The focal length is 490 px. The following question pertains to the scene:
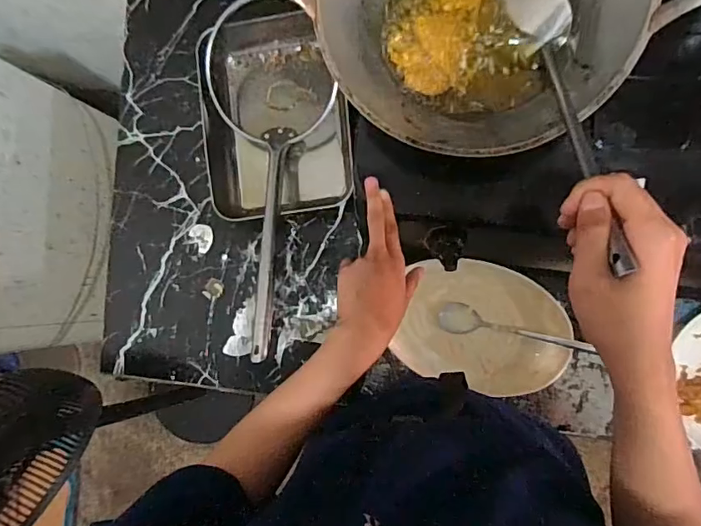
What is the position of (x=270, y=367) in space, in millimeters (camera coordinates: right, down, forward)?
(-112, 150, 687)

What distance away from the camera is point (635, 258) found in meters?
0.301

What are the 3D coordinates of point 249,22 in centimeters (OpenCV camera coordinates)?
(-13.5, -31.9, 70.1)

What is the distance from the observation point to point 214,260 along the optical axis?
2.350ft

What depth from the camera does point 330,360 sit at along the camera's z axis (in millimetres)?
470

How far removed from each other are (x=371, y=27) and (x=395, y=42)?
1.10 inches

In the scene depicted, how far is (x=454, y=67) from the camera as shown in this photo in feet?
1.679

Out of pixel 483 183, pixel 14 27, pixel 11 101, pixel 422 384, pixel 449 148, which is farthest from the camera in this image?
pixel 14 27

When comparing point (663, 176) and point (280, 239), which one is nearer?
point (663, 176)

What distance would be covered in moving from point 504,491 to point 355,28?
450 millimetres

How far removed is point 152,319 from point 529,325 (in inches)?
20.84

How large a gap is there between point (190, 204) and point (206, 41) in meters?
0.213

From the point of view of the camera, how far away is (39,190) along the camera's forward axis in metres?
0.921

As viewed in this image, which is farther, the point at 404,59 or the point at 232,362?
the point at 232,362

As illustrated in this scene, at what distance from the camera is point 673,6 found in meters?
0.408

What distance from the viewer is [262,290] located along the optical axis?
2.006ft

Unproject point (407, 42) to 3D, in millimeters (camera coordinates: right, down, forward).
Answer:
(58, -218, 517)

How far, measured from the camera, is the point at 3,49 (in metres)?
1.193

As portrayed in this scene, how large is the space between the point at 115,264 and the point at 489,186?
550 millimetres

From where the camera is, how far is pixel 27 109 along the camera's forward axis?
0.895 metres

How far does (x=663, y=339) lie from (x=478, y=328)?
317 mm

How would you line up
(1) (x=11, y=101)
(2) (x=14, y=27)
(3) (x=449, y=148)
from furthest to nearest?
(2) (x=14, y=27) → (1) (x=11, y=101) → (3) (x=449, y=148)

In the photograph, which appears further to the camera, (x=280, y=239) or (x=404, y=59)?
(x=280, y=239)
